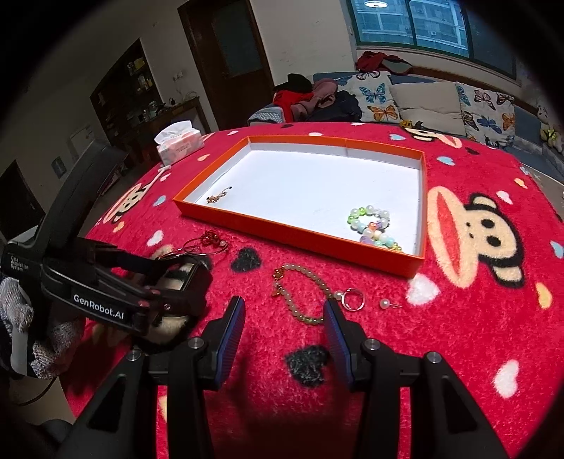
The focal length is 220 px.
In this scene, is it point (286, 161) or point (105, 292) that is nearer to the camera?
point (105, 292)

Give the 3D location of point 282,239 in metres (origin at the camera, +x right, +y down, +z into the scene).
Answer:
(0.001, -0.004, 0.207)

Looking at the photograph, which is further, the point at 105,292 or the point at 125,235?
the point at 125,235

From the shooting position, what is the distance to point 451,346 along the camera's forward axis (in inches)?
4.29

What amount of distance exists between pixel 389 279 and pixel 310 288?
6.7cm

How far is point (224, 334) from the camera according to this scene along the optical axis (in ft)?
0.278

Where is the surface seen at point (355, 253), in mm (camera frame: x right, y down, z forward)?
(60, 7, 168)

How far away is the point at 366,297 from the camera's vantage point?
6.25 inches

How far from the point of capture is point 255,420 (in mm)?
108

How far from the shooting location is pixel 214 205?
284 millimetres

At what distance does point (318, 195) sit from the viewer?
25.3 centimetres

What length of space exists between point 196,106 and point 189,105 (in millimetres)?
128

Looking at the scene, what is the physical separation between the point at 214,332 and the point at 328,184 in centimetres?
22.8

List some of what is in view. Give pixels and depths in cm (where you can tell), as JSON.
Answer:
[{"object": "wooden door", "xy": [225, 59]}, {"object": "sofa", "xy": [423, 102], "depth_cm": 109.7}, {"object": "window", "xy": [416, 25]}]

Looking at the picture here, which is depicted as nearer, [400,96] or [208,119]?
[400,96]

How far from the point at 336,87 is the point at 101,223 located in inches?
65.48

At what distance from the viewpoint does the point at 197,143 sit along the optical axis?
0.492m

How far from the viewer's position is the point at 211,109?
2.133m
